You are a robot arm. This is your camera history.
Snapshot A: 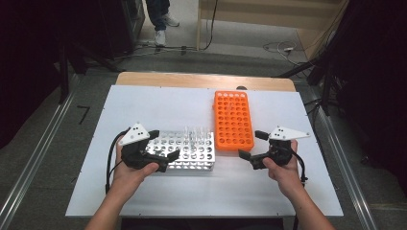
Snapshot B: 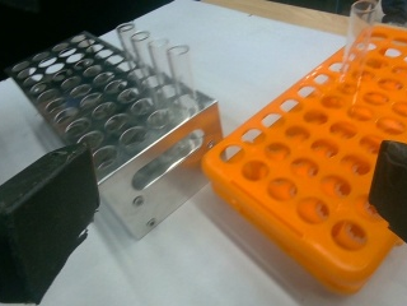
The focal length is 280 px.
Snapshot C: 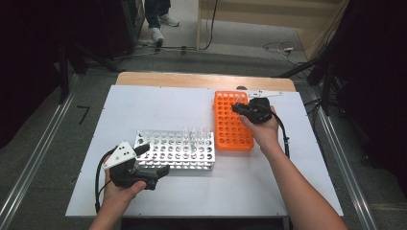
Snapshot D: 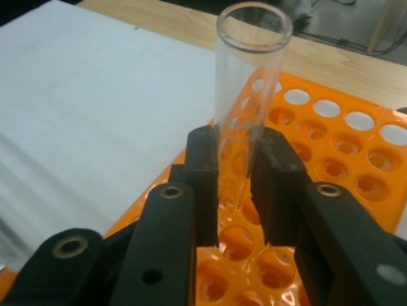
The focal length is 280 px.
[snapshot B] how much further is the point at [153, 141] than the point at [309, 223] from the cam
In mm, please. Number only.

33

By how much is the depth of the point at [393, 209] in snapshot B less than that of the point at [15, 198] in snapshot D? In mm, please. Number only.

158

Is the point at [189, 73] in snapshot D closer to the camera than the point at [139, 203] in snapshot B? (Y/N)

N

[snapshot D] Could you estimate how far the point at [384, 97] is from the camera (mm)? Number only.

277

